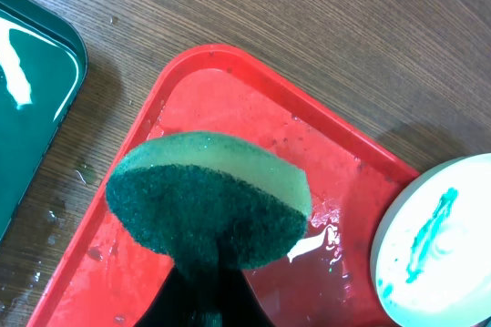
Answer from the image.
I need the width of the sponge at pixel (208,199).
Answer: Approximately 5.3 centimetres.
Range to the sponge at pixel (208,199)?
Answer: Approximately 7.4 centimetres.
